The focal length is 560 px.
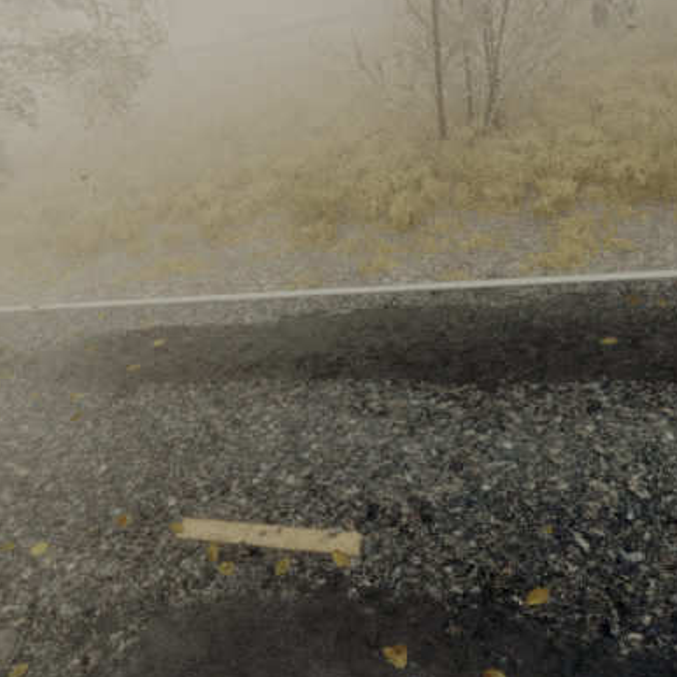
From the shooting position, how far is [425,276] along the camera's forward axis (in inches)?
296

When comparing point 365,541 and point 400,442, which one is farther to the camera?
point 400,442

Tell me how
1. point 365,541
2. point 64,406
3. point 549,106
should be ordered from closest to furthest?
1. point 365,541
2. point 64,406
3. point 549,106

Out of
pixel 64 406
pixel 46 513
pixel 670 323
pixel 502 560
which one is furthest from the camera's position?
pixel 64 406

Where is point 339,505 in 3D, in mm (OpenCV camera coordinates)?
(-5, 1275, 4611)

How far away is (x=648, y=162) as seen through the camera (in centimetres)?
756

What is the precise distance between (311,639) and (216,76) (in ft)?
85.2

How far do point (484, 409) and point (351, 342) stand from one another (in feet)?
5.83

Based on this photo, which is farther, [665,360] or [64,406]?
[64,406]

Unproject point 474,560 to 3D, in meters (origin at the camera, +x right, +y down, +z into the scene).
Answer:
(0.91, 1.46, 4.05)

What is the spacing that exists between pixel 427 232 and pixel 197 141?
29.9 ft

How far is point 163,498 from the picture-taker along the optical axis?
502cm

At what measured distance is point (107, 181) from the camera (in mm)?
13405

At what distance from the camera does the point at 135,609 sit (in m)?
4.27

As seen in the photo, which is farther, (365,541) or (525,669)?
(365,541)

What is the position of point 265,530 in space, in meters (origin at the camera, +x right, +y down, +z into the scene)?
(-0.58, 1.45, 4.57)

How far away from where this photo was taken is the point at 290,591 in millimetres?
4141

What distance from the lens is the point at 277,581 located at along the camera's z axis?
4220 millimetres

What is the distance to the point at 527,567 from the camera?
3.95m

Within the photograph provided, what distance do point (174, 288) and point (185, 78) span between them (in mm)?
19882

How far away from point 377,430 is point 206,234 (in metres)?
6.16

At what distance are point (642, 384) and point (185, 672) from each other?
415 cm

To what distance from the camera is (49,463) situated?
5.67 m
